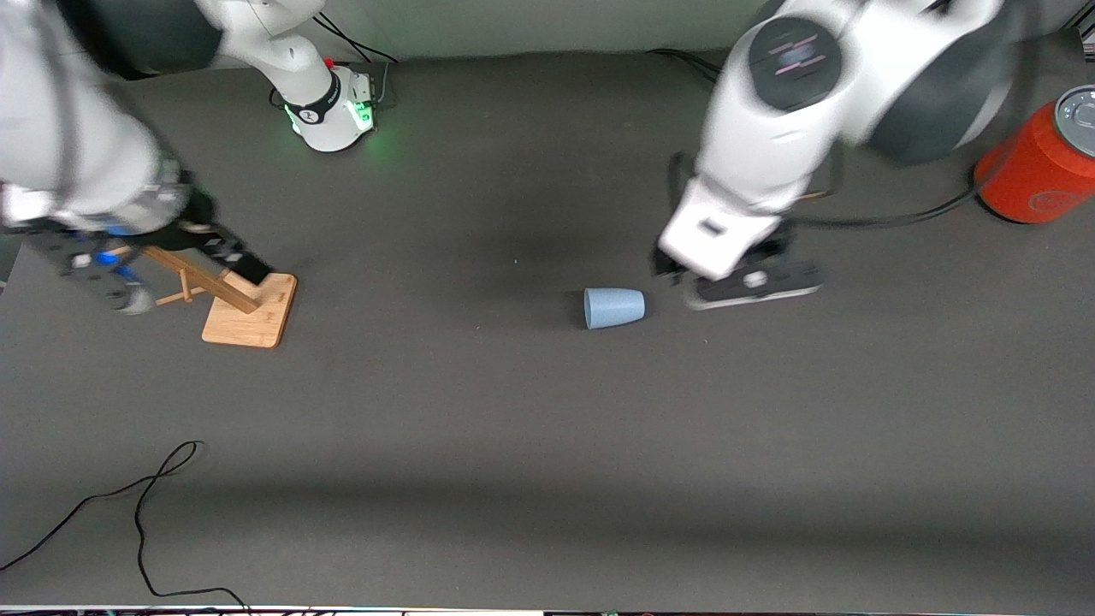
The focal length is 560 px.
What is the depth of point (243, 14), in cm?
93.1
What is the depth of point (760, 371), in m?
1.049
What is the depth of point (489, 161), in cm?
123.6
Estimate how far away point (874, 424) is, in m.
1.005
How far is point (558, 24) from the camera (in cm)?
126.9
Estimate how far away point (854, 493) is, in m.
0.967
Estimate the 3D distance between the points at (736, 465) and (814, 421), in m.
0.167
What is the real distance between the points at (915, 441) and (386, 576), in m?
0.959
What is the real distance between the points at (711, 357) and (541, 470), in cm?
38.6
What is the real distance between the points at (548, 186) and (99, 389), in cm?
98.5
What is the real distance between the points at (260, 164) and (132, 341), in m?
0.457
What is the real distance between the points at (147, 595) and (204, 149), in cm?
93.0
